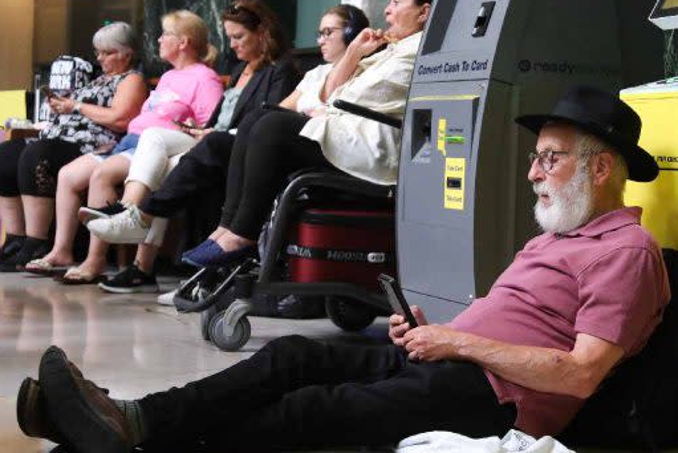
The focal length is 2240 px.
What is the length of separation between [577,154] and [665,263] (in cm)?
34

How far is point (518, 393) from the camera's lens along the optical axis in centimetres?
426

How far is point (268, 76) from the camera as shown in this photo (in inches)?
352

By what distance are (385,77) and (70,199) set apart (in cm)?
362

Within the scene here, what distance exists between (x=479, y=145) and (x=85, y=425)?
7.58ft

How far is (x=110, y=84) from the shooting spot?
11.0 m

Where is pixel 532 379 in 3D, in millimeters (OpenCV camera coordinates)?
(360, 284, 4168)

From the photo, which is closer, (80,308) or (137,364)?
(137,364)

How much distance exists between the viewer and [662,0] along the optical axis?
5454 millimetres

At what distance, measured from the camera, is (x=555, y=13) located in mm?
6152

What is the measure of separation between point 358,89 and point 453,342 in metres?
3.11

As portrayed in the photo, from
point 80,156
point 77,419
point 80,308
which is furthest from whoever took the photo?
point 80,156

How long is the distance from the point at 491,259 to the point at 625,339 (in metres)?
1.95

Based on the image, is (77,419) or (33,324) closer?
(77,419)

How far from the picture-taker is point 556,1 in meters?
6.14

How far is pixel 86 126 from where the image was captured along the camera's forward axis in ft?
35.8

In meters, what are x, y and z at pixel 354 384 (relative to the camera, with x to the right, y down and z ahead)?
(0.03, 0.30, 4.25)

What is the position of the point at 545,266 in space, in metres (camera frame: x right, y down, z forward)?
(0.41, 0.08, 4.45)

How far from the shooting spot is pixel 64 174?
10.5m

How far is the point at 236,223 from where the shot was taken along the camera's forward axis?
7.35 metres

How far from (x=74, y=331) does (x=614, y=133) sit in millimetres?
3390

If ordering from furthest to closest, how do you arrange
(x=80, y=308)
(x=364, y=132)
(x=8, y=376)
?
(x=80, y=308), (x=364, y=132), (x=8, y=376)

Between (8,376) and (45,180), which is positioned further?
(45,180)
